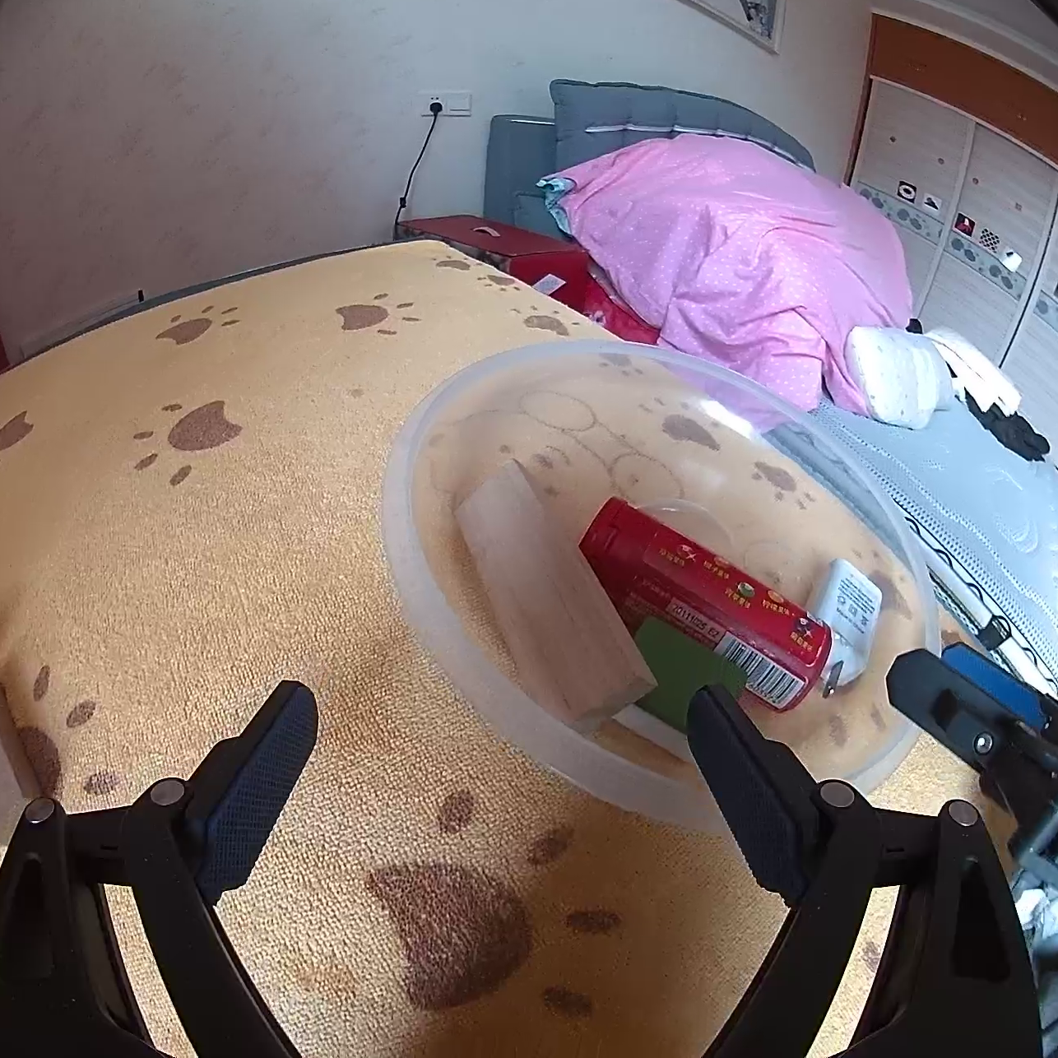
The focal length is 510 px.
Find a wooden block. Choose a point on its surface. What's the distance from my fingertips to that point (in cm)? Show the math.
Where the fingertips would meet: at (498, 679), depth ≈ 13.1 cm
Wooden block: at (573, 651), depth ≈ 13.1 cm
Ahead = object depth - fingertip depth = 13.1 - 13.1 = 0.0 cm
Right of the fingertips ≈ 2.0 cm
Down from the fingertips ≈ -0.7 cm
Distance = √(ahead² + right² + down²) = √(0.0² + 2.0² + (-0.7)²) = 2.1 cm
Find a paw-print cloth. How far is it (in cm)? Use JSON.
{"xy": [162, 543], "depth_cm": 16.9}
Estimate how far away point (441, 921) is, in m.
0.103
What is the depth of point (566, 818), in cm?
12.6
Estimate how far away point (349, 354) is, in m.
0.271
